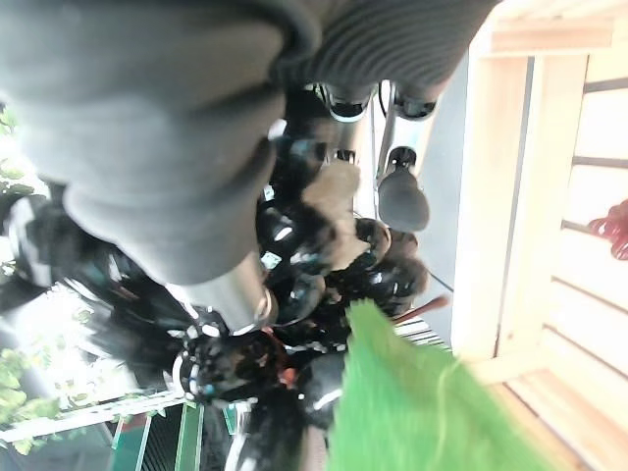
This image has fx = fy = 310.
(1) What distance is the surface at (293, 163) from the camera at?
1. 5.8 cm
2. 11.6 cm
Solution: 2. 11.6 cm
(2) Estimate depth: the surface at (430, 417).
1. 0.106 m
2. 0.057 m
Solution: 1. 0.106 m
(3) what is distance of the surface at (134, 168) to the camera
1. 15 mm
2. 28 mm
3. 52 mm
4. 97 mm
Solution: 3. 52 mm
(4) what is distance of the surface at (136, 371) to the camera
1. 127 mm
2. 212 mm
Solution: 1. 127 mm
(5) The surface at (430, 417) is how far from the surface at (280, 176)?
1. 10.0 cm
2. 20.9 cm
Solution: 1. 10.0 cm
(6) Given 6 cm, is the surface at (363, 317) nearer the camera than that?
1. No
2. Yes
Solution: 1. No
